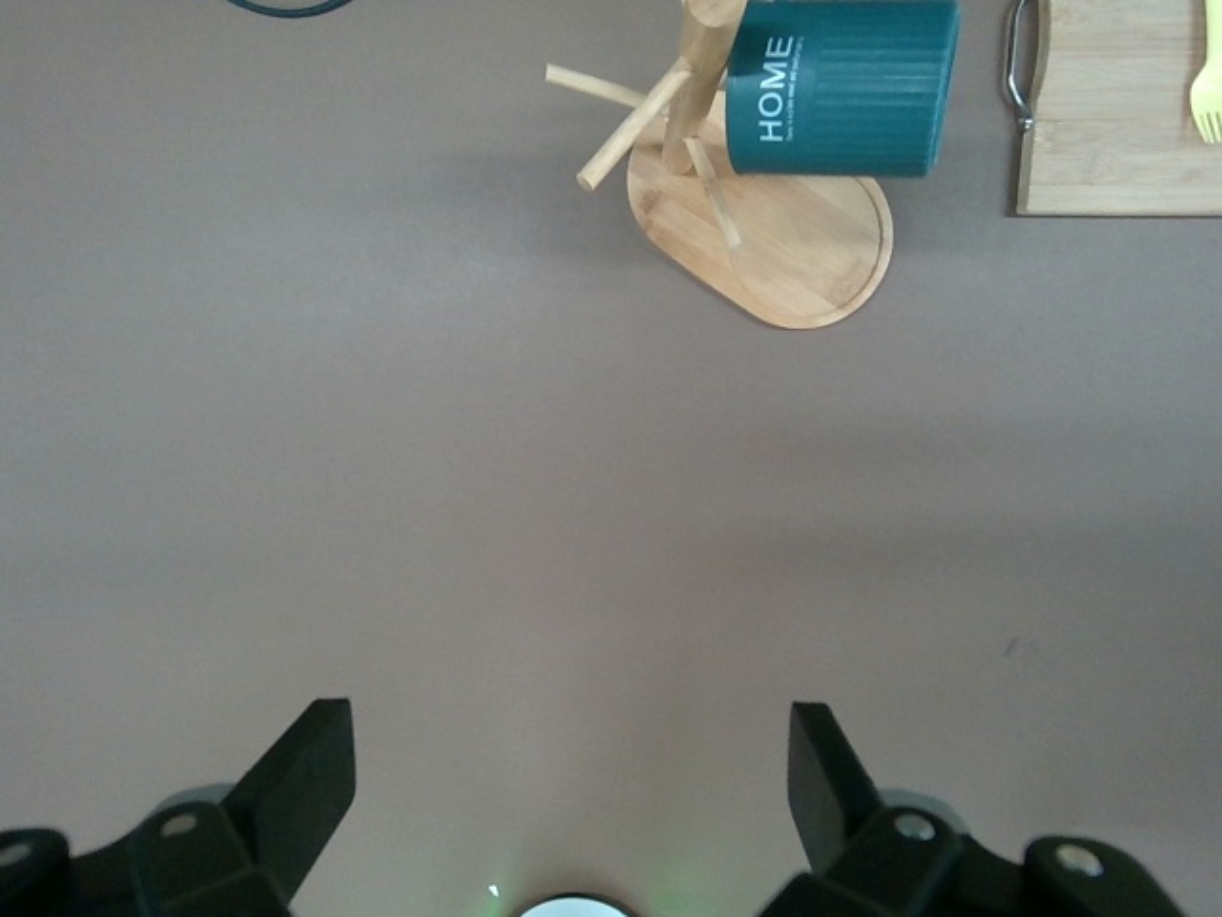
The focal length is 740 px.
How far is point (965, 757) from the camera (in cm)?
66.1
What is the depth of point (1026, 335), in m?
0.595
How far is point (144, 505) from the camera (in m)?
0.638
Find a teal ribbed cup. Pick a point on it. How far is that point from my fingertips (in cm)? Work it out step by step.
Where the fingertips would meet: at (570, 746), depth ~ 16.4 cm
Teal ribbed cup: at (837, 85), depth ~ 33.6 cm
Ahead = object depth - fingertip depth = 33.6 - 16.4 = 17.2 cm
Right of the fingertips ~ 11.1 cm
Down from the fingertips ~ -23.7 cm
Straight-line distance = sqrt(ahead**2 + right**2 + down**2) = sqrt(17.2**2 + 11.1**2 + (-23.7)**2) = 31.3 cm
